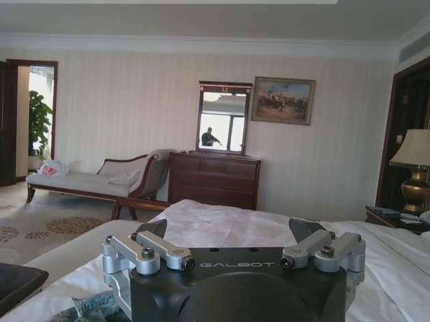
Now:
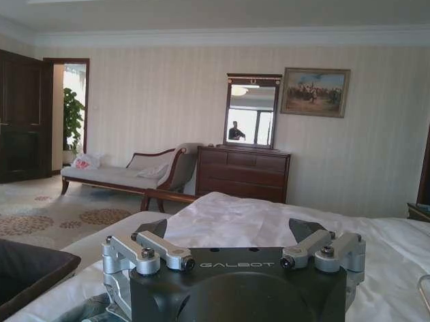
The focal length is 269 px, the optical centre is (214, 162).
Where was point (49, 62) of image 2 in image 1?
[13, 63]
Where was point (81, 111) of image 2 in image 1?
[48, 115]
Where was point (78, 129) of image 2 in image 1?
[45, 133]
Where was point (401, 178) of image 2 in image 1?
[362, 182]
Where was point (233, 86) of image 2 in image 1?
[205, 93]
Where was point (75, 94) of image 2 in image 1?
[42, 97]
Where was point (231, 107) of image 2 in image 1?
[204, 112]
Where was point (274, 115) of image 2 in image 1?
[245, 122]
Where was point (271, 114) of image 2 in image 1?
[243, 120]
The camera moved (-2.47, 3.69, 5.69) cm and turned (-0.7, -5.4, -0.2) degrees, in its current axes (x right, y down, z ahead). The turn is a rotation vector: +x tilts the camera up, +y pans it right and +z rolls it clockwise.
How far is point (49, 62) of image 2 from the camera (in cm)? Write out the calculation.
In image 1: (13, 63)
Lens distortion: small
With the camera's turn undone = (13, 63) rotated by (0.7, 5.4, 0.2) degrees = (50, 65)
Disparity in y = 65 - 62 = 3 px, too small to triangulate
Depth by eye ≈ 450.4 cm
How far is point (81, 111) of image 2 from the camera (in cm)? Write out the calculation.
In image 1: (48, 115)
Lens distortion: small
With the camera's turn undone = (48, 115) rotated by (0.7, 5.4, 0.2) degrees = (81, 114)
Disparity in y = 114 - 111 = 3 px, too small to triangulate
Depth by eye ≈ 549.3 cm
